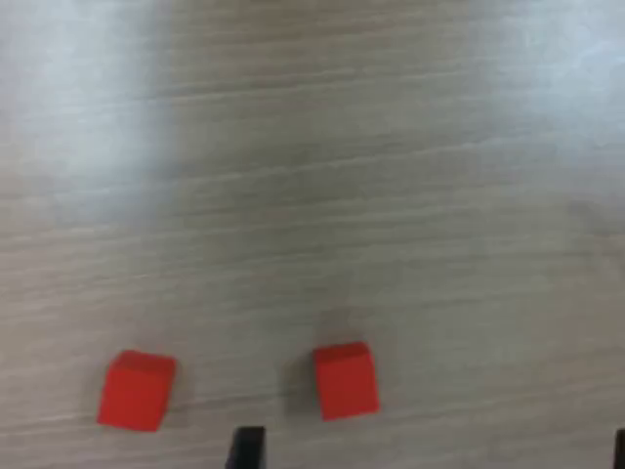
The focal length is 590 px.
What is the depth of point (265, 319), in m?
0.282
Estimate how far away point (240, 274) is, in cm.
28.0
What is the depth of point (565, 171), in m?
0.289
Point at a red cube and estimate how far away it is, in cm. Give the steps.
Pixel: (140, 378)
Edge pixels: (129, 429), (144, 353)
Span in pixels = sqrt((144 - 129)^2 + (429 - 353)^2) = 77 px
Real span ≈ 3.3 cm
Depth = focal length * real span / span in pixels = 590 * 3.3 / 77 = 25.3 cm
